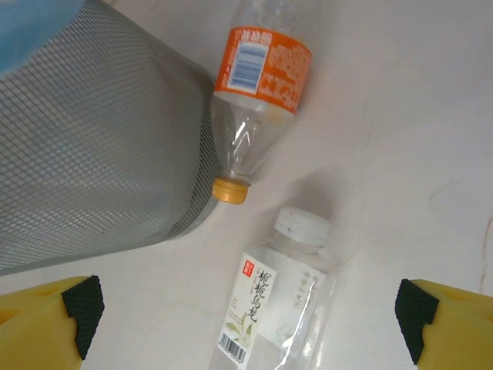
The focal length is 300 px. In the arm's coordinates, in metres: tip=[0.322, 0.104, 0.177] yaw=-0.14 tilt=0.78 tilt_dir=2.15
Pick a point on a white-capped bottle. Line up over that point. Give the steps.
White-capped bottle: at (281, 301)
Spot straight below the gripper: (365, 247)
Error right in the picture ≈ -0.072 m
Error up in the picture ≈ -0.051 m
Picture right, in the arm's axes = (cos(yaw), sin(yaw)) = (cos(-0.14), sin(-0.14)) = (0.990, -0.140)
Picture up, in the arm's axes = (-sin(yaw), cos(yaw)) = (0.140, 0.990)
Move = error right × picture right + error up × picture up = -0.072 × (0.990, -0.140) + (-0.051) × (0.140, 0.990) = (-0.078, -0.040) m
New position = tip + move = (0.322, 0.104) + (-0.078, -0.040) = (0.244, 0.064) m
Length of the move = √((-0.078)² + (-0.040)²) = 0.088 m
Lined up to begin with (within 0.02 m)? 0.088 ≥ 0.02, so no
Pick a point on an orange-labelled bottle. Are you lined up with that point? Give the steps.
Orange-labelled bottle: at (262, 66)
Spot straight below the gripper: (365, 247)
Error right in the picture ≈ -0.053 m
Error up in the picture ≈ 0.129 m
Picture right, in the arm's axes = (cos(yaw), sin(yaw)) = (cos(-0.14), sin(-0.14)) = (0.990, -0.140)
Picture up, in the arm's axes = (-sin(yaw), cos(yaw)) = (0.140, 0.990)
Move = error right × picture right + error up × picture up = -0.053 × (0.990, -0.140) + 0.129 × (0.140, 0.990) = (-0.034, 0.135) m
New position = tip + move = (0.322, 0.104) + (-0.034, 0.135) = (0.288, 0.239) m
Length of the move = √((-0.034)² + 0.135²) = 0.139 m
Lined up (within 0.02 m)? 0.139 ≥ 0.02, so no
